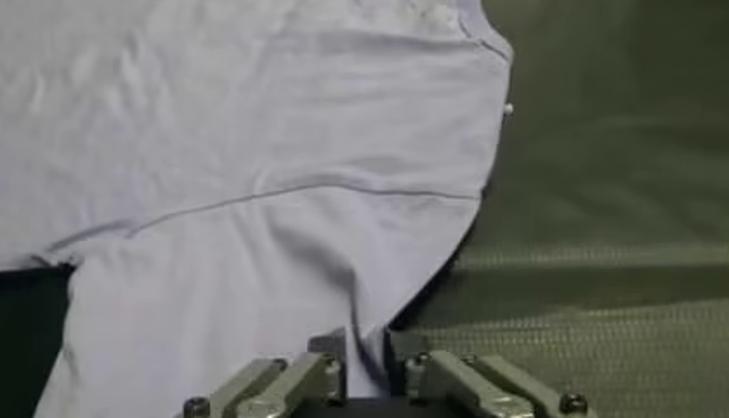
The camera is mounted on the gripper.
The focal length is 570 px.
<question>How far away from the viewer does the sleeve at [233, 299] sit?</question>
<answer>26.6 cm</answer>
<question>Does point [52, 231] lie beyond 24 cm of the camera?</question>
<answer>yep</answer>
<question>Please report the distance between the lens and point [283, 170].</question>
<answer>31.2 cm</answer>
